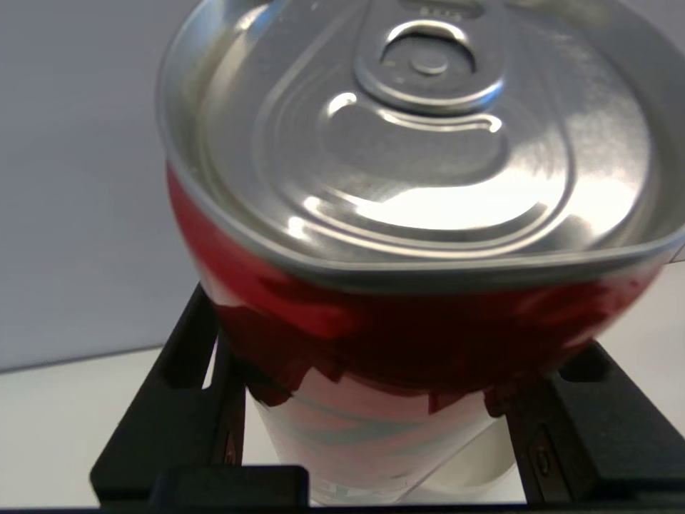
Operator: What is the depth value of the spot at 48,55? In inches, please. Digits only.
Robot: 8.8
Operator: Is it the spot at 7,120 or the spot at 135,225 that's farther from the camera?
Robot: spot at 135,225
Operator: What depth does the camera see the spot at 61,89 at? In inches, please. Digits only.
Robot: 9.3
Operator: In this picture, how far from the camera is the spot at 98,235? In inches, please. Digits only.
Robot: 12.1
Operator: How far away from the viewer does the spot at 8,293 sit? In inches, please. Digits only.
Robot: 13.0
